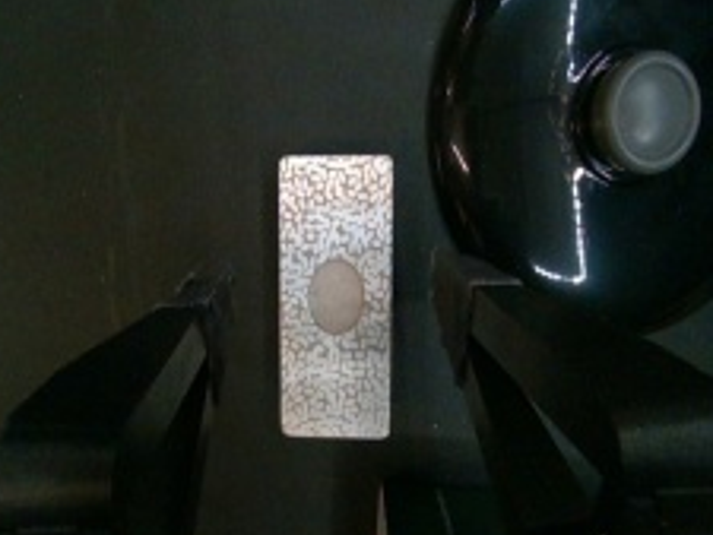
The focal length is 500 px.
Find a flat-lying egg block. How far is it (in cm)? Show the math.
Pixel: (337, 299)
Opposite edges: (283, 297), (388, 297)
Size in pixels = 388 - 283 = 105 px
True size ~ 3.5 cm
Distance from the camera = focal length * true size / size in pixels = 500 * 3.5 / 105 = 16.7 cm
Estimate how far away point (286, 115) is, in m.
0.19
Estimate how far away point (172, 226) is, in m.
0.19
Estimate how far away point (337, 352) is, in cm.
16.9
